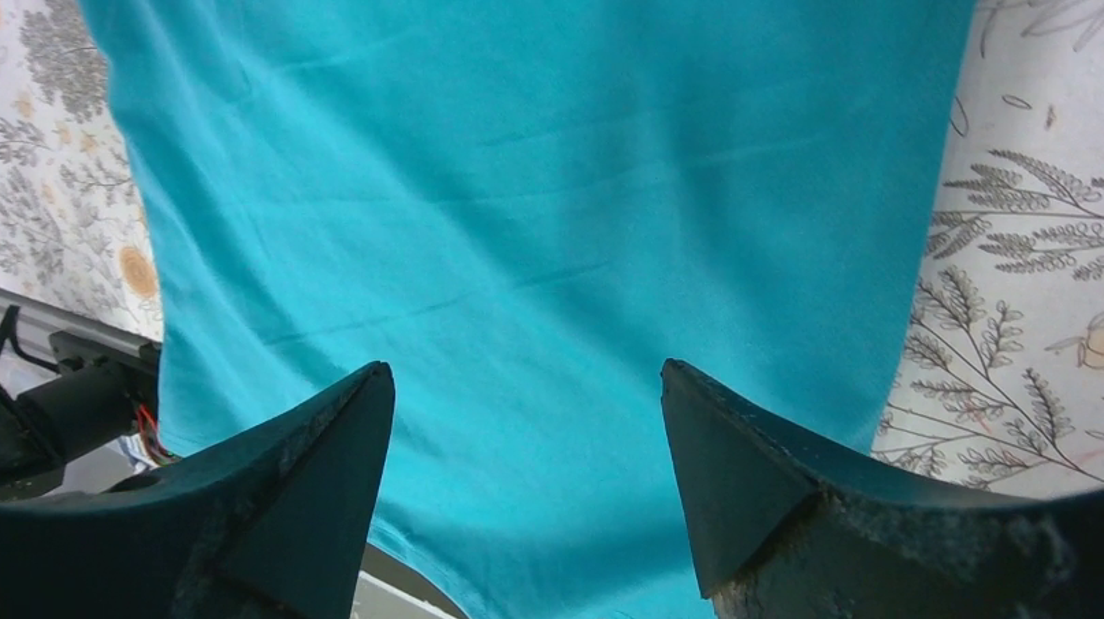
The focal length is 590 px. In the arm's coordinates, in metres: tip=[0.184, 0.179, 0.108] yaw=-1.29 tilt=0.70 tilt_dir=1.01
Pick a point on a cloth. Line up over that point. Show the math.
Cloth: pixel (532, 211)
Spot straight below the gripper: (653, 265)
Error right in the picture ≈ -0.053 m
Error up in the picture ≈ 0.015 m
Picture right, in the arm's axes = (cos(yaw), sin(yaw)) = (cos(-1.29), sin(-1.29)) = (0.277, -0.961)
Picture up, in the arm's axes = (-sin(yaw), cos(yaw)) = (0.961, 0.277)
Move = error right × picture right + error up × picture up = -0.053 × (0.277, -0.961) + 0.015 × (0.961, 0.277) = (0.000, 0.055) m
Target = tip + move = (0.184, 0.179) + (0.000, 0.055) = (0.184, 0.234) m
Distance to move = √(0.000² + 0.055²) = 0.055 m
Lined up to begin with (within 0.02 m)? 0.055 ≥ 0.02, so no
